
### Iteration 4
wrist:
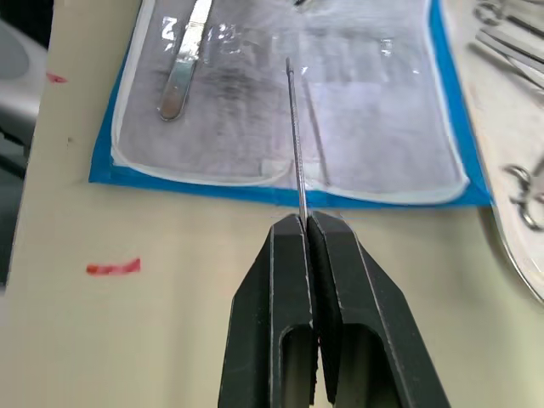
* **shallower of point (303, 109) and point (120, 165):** point (120, 165)

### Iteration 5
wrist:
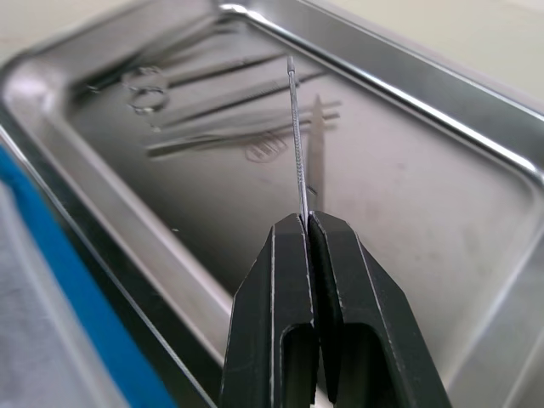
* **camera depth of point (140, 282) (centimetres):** 14.0

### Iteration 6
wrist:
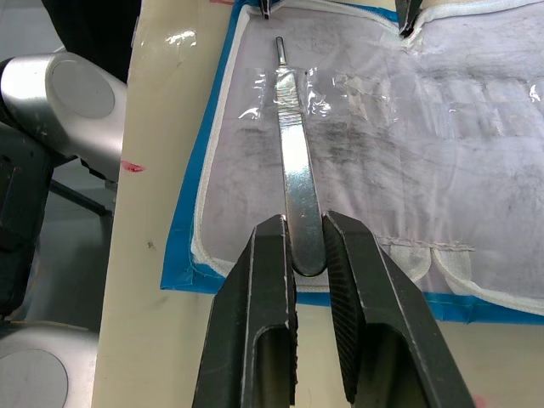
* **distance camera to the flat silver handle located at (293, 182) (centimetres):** 11.1
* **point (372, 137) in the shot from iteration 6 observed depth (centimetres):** 14.4
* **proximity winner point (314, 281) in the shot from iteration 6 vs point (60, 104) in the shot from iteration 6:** point (314, 281) in the shot from iteration 6
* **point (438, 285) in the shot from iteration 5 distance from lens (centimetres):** 15.0
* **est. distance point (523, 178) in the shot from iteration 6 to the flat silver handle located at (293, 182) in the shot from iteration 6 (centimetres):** 10.1
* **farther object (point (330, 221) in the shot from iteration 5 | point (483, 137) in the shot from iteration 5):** point (483, 137) in the shot from iteration 5
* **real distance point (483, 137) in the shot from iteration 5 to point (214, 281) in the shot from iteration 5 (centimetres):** 17.0
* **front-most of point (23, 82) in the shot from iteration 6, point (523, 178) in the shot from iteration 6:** point (523, 178) in the shot from iteration 6
